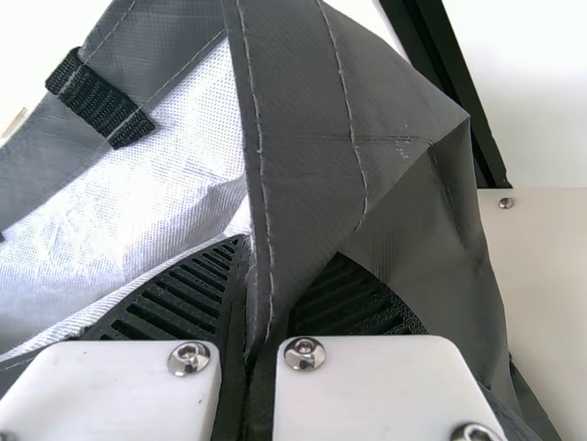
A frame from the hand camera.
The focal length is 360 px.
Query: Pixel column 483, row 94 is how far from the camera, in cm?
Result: 29.3 centimeters
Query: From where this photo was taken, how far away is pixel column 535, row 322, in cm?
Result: 31.7 centimeters
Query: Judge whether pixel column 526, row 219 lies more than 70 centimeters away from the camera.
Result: no
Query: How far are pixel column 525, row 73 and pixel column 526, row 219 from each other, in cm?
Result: 16.1 centimeters
